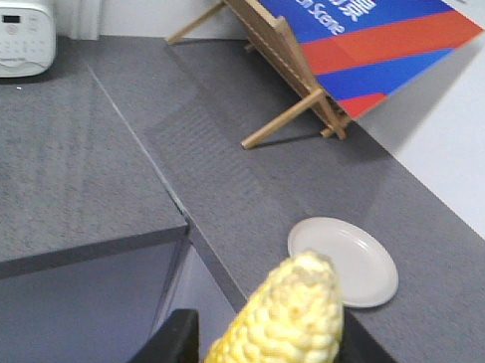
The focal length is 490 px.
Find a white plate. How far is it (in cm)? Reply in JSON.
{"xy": [364, 266], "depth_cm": 87.3}
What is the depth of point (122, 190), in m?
0.829
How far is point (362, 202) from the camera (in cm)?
102.9
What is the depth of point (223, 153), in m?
0.996
